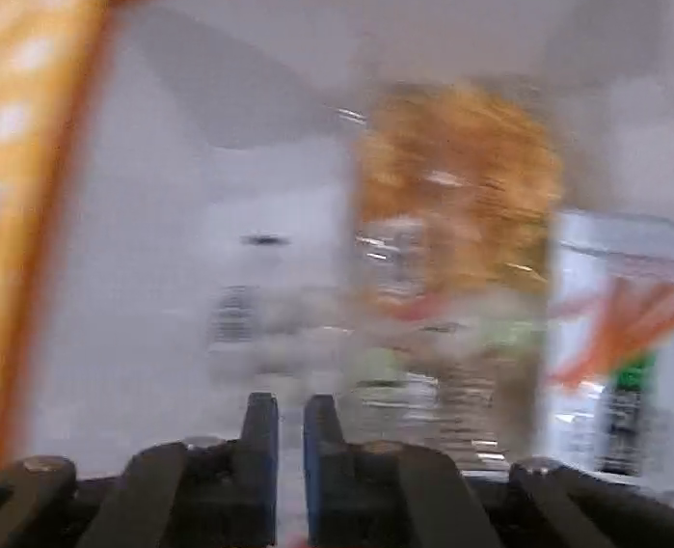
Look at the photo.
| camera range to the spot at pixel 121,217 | 25 centimeters |
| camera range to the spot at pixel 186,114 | 31 centimeters |
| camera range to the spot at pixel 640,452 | 21 centimeters |
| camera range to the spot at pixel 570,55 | 27 centimeters |
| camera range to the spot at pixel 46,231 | 21 centimeters |
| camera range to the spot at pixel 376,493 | 9 centimeters |
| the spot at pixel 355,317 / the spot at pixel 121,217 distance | 9 centimeters |
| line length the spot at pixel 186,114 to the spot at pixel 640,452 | 23 centimeters |
